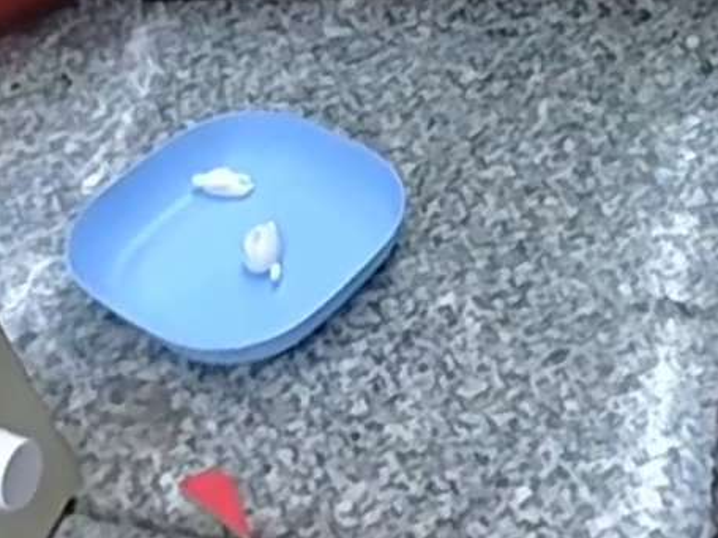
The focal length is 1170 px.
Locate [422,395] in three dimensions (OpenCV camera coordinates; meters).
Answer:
(0.027, 0.052, 0.489)

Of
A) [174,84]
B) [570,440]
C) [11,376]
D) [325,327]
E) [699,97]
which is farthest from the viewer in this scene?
[174,84]

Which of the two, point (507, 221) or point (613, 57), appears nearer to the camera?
point (507, 221)

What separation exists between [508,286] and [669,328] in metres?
0.075

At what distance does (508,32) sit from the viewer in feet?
2.171

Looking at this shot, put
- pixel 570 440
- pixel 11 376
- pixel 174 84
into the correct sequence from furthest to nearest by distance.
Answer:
pixel 174 84 > pixel 570 440 > pixel 11 376

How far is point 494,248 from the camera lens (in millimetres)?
542

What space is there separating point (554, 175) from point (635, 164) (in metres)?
0.041

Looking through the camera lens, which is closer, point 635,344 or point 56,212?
point 635,344

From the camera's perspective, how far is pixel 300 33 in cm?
68.9

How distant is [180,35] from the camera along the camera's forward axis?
70.8cm

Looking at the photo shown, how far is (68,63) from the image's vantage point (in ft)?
2.300

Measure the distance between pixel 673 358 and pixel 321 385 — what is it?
5.85 inches

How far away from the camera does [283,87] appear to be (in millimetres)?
654

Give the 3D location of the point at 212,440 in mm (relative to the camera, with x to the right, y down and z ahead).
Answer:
(-59, 70, 490)

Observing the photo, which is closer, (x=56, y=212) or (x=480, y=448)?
(x=480, y=448)

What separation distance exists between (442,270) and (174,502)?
15.8 cm

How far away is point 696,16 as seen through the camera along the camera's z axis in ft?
2.127

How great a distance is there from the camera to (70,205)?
2.000 ft

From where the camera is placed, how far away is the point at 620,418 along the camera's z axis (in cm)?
46.6

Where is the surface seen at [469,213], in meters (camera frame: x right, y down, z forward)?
(0.054, -0.027, 0.561)

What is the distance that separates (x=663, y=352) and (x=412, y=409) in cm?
10.8

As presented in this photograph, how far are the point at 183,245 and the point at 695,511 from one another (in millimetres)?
264
